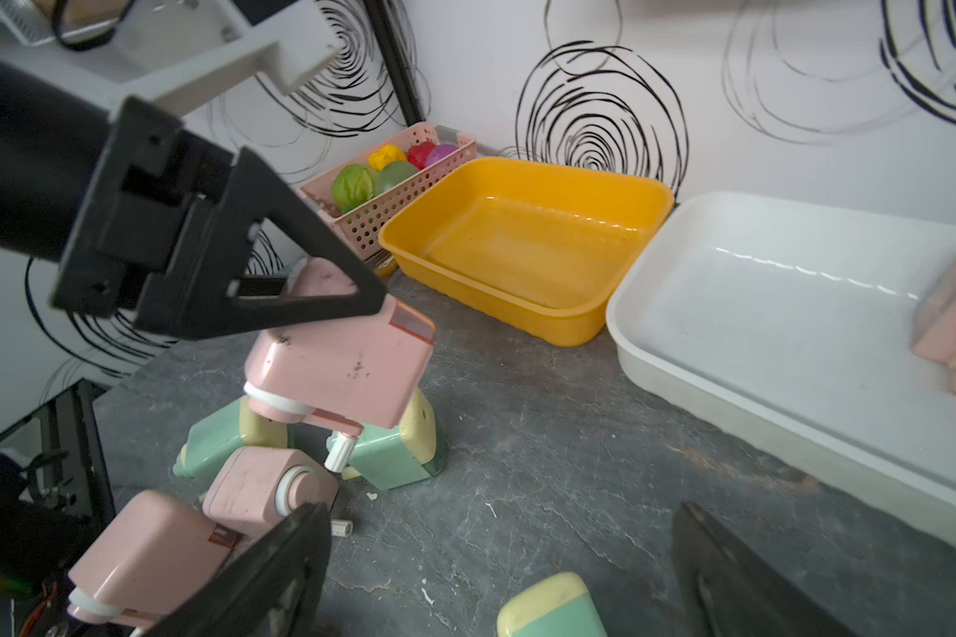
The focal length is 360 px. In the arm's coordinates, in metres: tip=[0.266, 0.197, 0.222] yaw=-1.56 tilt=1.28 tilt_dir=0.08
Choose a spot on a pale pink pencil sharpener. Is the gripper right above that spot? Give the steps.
Pale pink pencil sharpener: at (334, 375)
Going straight down, the gripper lands at: (559, 616)
Offset right in the picture ≈ -0.087 m
Offset up in the picture ≈ 0.074 m
Picture right, in the arm's axes = (cos(yaw), sin(yaw)) = (cos(-1.56), sin(-1.56)) = (0.011, -1.000)
Picture up, in the arm's axes = (-sin(yaw), cos(yaw)) = (1.000, 0.011)
Move = offset right × picture right + offset up × picture up = -0.087 × (0.011, -1.000) + 0.074 × (1.000, 0.011) = (0.073, 0.088) m
Target = tip + move = (0.266, 0.197) + (0.073, 0.088) = (0.339, 0.285) m
Distance to move = √(0.073² + 0.088²) = 0.114 m
Lined up (within 0.02 m)? 0.114 ≥ 0.02, so no
